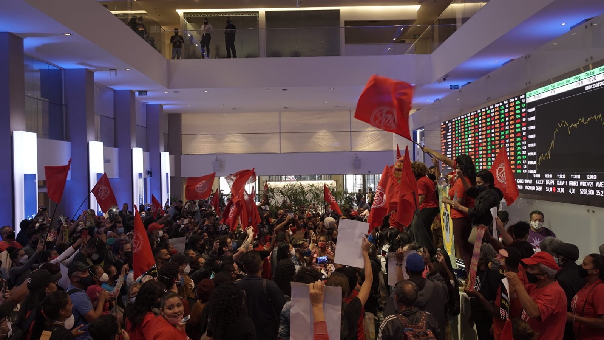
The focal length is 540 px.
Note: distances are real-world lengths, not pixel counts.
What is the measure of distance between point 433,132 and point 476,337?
38.8 feet

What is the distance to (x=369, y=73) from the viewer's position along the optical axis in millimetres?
18719

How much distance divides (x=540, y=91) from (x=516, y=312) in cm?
544

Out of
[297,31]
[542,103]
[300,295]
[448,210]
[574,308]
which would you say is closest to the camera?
[300,295]

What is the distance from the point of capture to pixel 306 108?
25.7 metres

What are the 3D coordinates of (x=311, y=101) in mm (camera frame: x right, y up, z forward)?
(385, 2905, 22938)

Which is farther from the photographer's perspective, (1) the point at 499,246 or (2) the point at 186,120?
(2) the point at 186,120

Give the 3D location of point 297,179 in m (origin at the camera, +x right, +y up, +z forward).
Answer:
(-0.21, -0.48, 27.17)

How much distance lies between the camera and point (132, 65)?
1544 cm

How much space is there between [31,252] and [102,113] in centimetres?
1156

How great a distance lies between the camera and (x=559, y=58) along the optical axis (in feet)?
26.8

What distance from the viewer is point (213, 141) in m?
27.0

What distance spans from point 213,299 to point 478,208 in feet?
9.51

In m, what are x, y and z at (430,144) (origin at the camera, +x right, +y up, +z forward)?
(4.03, 0.81, 16.92)

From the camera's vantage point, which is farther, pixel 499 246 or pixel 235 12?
pixel 235 12

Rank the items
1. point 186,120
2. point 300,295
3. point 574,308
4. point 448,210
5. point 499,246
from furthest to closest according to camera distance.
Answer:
point 186,120 > point 448,210 > point 499,246 > point 574,308 > point 300,295

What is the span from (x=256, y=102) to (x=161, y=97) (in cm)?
399

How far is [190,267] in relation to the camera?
6.70 m

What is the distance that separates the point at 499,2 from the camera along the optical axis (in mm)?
10938

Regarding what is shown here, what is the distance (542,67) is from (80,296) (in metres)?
7.68

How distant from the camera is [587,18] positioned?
9.78 metres

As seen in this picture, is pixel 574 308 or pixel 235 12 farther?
pixel 235 12

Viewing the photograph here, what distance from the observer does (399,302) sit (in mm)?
3604
